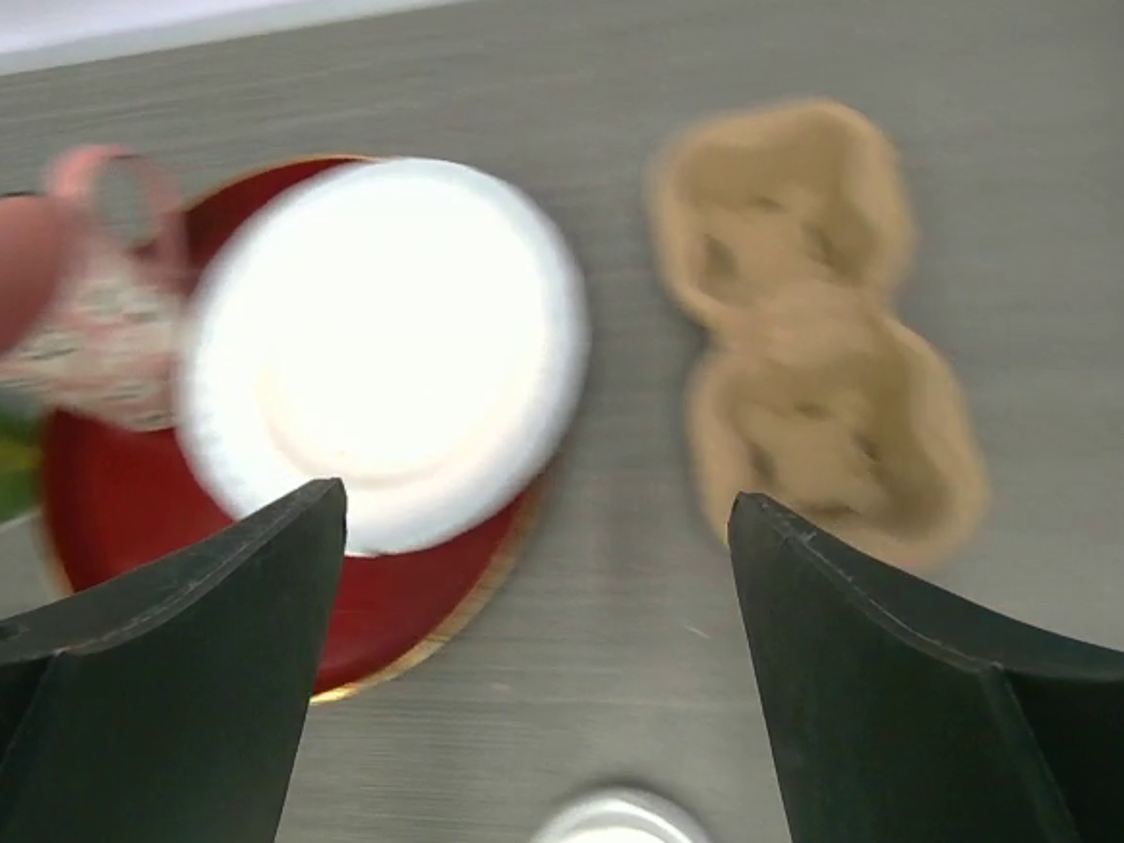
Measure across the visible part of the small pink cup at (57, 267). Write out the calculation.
Actual size ≈ 12.1 cm
Edge pixels: (45, 404), (68, 152)
Size in the image = √((68 − 45)² + (404 − 152)²) = 253 px
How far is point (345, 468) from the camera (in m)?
0.378
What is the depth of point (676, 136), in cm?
41.9
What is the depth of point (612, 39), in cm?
44.6
